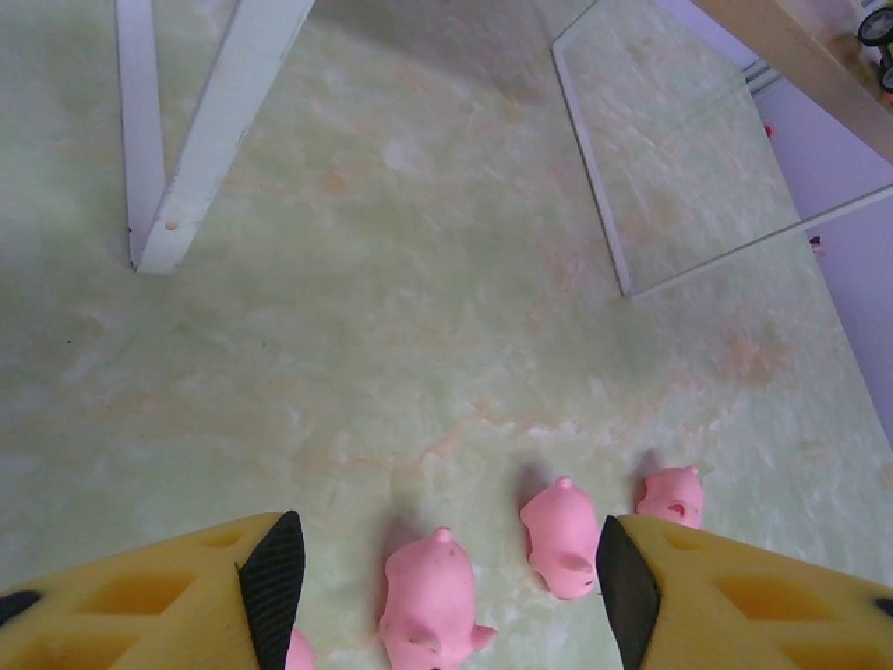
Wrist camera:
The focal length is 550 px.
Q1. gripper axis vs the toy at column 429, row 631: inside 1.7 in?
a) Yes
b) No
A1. b)

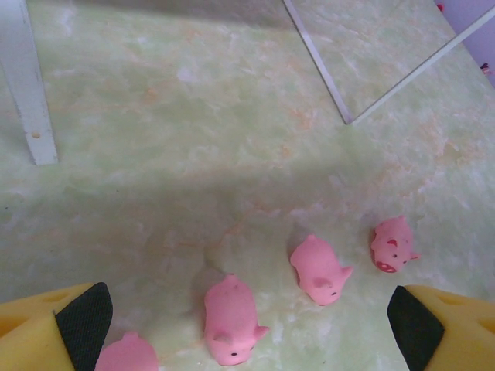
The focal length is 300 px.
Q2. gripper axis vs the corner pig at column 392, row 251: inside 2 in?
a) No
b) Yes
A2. a)

